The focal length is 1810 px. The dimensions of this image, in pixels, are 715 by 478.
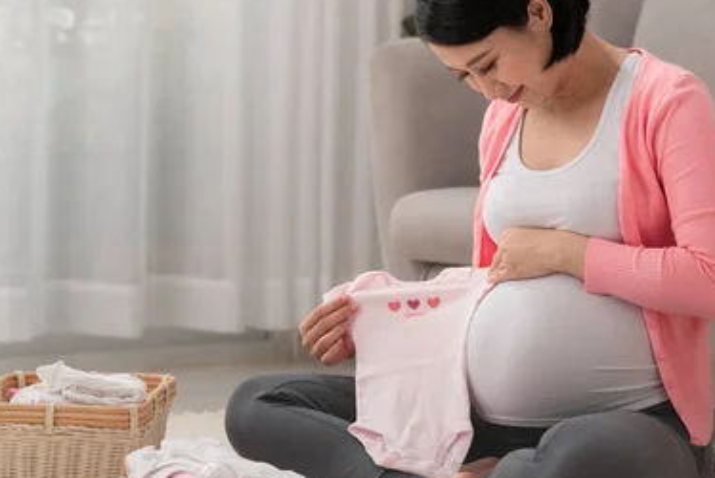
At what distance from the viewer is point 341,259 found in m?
4.41

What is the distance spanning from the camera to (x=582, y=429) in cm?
217

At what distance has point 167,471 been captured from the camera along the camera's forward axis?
230 cm

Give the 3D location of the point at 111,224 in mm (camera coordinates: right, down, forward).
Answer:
(-540, -32, 4024)

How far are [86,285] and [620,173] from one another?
1951 mm

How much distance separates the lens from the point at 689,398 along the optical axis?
2.30 meters

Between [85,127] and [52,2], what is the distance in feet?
0.91

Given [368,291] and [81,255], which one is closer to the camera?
[368,291]

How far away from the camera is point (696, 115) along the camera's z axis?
2.25m

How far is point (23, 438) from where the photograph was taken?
2487mm

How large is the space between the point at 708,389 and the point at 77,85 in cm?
203

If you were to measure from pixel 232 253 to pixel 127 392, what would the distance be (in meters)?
1.62

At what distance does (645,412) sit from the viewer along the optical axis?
2313mm

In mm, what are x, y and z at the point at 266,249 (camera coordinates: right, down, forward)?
(-213, 25, 4274)

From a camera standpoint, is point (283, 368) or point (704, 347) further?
point (283, 368)

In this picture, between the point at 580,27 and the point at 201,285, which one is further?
the point at 201,285

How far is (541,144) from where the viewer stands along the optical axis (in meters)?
2.42

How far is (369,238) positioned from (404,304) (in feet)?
6.41

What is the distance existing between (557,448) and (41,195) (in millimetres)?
1984

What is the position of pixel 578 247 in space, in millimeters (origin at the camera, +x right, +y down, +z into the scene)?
(280, 11, 2293)

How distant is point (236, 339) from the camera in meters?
4.37
